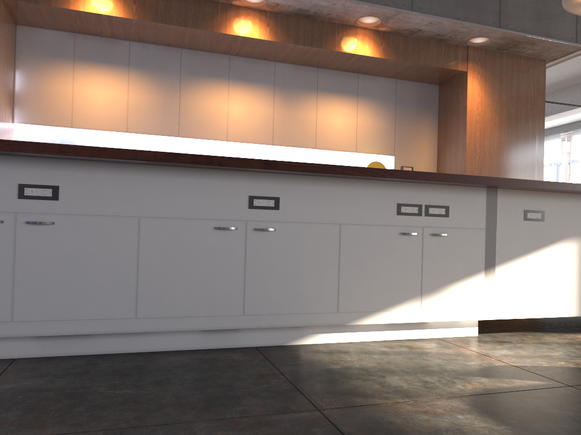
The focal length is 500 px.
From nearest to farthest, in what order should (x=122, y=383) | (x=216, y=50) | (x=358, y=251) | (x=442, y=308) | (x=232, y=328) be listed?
(x=122, y=383) → (x=232, y=328) → (x=358, y=251) → (x=442, y=308) → (x=216, y=50)

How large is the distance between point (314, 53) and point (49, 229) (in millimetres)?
3556

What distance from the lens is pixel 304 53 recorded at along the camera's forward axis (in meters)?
5.10

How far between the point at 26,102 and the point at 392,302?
3.86 m

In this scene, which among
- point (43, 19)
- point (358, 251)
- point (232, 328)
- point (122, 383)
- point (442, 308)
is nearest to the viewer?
point (122, 383)

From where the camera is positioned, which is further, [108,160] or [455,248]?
[455,248]

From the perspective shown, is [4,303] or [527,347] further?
[527,347]

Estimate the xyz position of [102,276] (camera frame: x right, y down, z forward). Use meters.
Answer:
(-0.97, 0.22, 2.34)

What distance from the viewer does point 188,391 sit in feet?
6.14

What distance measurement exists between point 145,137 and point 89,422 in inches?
159

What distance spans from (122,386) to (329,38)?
405cm

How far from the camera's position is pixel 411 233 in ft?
9.36

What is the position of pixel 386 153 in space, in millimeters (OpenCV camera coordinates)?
(862, -869, 5794)

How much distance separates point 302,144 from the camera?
5461 millimetres

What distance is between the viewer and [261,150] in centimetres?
555

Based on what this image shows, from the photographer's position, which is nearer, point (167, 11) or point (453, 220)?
point (453, 220)

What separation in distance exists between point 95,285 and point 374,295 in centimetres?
144

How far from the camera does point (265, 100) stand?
17.5 ft

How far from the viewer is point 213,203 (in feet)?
8.22

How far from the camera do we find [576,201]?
129 inches

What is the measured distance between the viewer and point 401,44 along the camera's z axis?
5249 millimetres

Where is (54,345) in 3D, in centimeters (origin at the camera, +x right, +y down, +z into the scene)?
(-119, 54, 232)

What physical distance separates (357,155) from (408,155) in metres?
0.60
